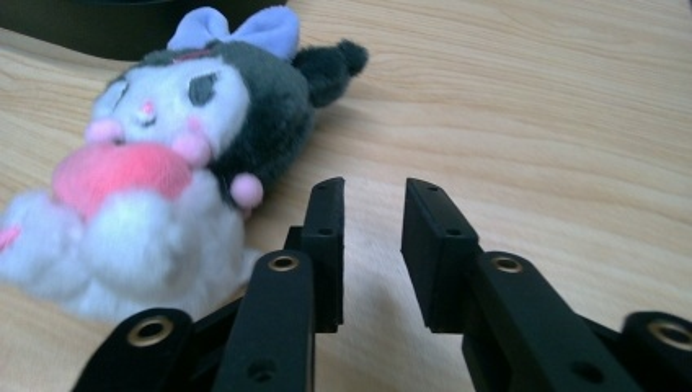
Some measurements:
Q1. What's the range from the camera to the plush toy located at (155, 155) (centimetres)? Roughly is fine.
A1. 9 centimetres

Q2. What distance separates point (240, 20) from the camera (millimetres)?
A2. 190 millimetres

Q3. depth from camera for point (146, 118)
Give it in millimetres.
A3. 99 millimetres

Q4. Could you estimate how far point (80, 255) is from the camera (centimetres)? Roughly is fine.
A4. 8 centimetres

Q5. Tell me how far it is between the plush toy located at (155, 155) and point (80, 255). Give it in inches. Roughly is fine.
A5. 1 inch

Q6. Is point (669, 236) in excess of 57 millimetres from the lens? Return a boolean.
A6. true

